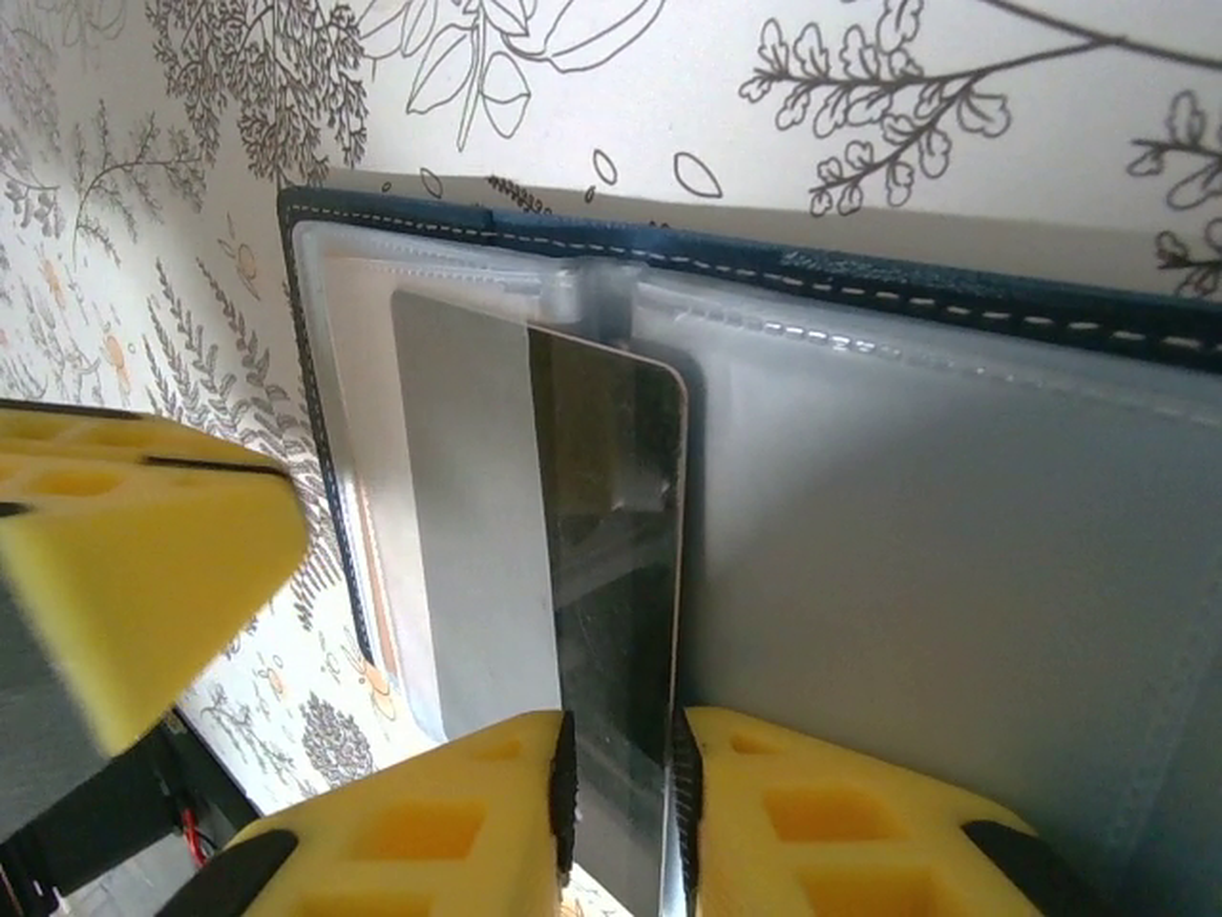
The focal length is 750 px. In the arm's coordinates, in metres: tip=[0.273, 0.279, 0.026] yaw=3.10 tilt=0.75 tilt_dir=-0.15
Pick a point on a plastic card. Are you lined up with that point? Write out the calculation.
Plastic card: pixel (608, 554)
Where the gripper would land if it went straight down: (645, 727)
Gap right in the picture ≈ -0.006 m
Gap up in the picture ≈ 0.023 m
Picture right, in the arm's axes = (cos(yaw), sin(yaw)) = (cos(3.10), sin(3.10)) = (-0.999, 0.042)
Picture up, in the arm's axes = (-sin(yaw), cos(yaw)) = (-0.042, -0.999)
Move = gap right × picture right + gap up × picture up = -0.006 × (-0.999, 0.042) + 0.023 × (-0.042, -0.999) = (0.005, -0.023) m
New position = tip + move = (0.273, 0.279) + (0.005, -0.023) = (0.278, 0.256) m
Distance to move = √(0.005² + (-0.023)²) = 0.024 m
Lined up (within 0.02 m)? 0.024 ≥ 0.02, so no
